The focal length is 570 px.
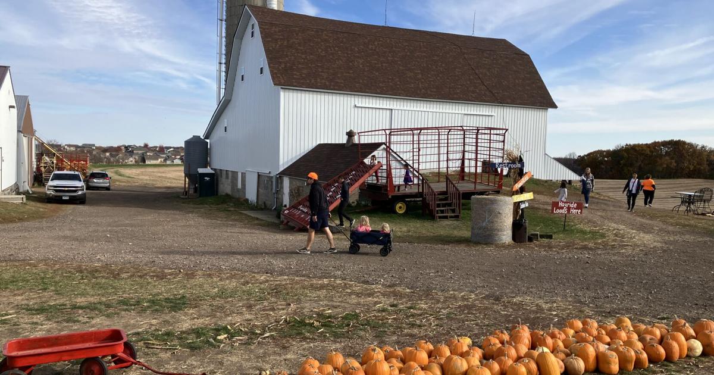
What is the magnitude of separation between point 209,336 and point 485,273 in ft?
19.3

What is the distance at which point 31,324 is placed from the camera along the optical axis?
22.5 ft

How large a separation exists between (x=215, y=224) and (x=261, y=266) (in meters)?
9.16

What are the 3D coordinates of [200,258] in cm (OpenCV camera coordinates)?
(-335, 152, 1209)

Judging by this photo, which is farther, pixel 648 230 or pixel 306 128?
pixel 306 128

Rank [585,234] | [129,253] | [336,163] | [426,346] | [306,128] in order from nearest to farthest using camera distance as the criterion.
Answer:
[426,346]
[129,253]
[585,234]
[336,163]
[306,128]

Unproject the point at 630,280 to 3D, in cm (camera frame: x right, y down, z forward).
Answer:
(488, 165, 1009)

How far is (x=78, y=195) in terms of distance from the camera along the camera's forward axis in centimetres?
2795

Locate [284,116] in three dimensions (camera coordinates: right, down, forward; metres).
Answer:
(-3.22, -3.14, 25.20)

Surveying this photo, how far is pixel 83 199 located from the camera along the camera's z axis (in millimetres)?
28266

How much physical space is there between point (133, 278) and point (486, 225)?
9086 millimetres

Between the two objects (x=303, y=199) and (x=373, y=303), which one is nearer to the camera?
(x=373, y=303)

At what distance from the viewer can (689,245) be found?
1485 centimetres

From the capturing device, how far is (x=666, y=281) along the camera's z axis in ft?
32.8

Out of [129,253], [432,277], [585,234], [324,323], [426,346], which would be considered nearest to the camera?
[426,346]

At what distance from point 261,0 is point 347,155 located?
77.9ft

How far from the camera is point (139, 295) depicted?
8453 mm

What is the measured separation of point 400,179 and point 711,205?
17.8m

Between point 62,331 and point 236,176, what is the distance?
26646mm

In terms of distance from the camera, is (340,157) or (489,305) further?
(340,157)

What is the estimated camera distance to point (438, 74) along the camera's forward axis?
1173 inches

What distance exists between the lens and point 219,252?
13148 mm

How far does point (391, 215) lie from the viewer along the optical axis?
20625 mm
